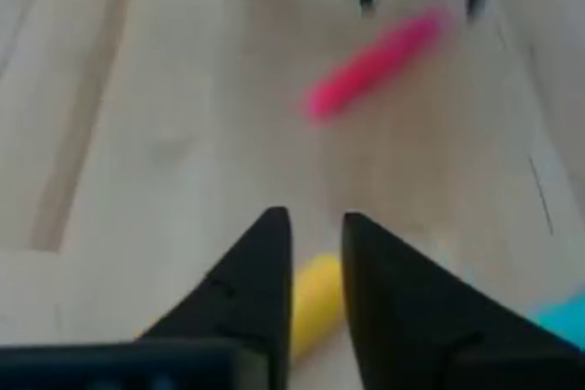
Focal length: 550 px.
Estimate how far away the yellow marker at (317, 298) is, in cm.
15.3
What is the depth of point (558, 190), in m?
0.194
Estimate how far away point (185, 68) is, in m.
0.224
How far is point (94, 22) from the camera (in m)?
0.240
